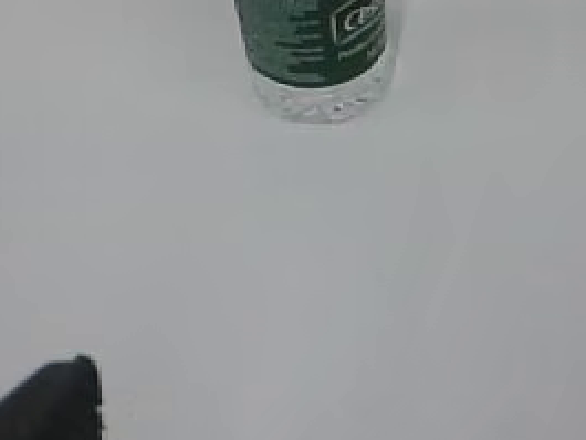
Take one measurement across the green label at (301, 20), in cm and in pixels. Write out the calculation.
Actual size ≈ 5.4 cm
Opposite edges: (244, 34), (384, 1)
Size in pixels = √((384 − 244)² + (34 − 1)²) = 144 px
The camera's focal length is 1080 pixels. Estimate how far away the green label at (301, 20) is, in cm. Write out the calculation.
Depth = focal length × actual size ÷ size in pixels = 1080 × 5.4 ÷ 144 = 40.5 cm
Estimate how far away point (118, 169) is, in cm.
43.4
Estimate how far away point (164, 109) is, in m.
0.453
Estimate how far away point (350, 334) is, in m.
0.381
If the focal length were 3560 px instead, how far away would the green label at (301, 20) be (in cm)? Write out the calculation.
Depth = focal length × actual size ÷ size in pixels = 3560 × 5.4 ÷ 144 = 133.5 cm
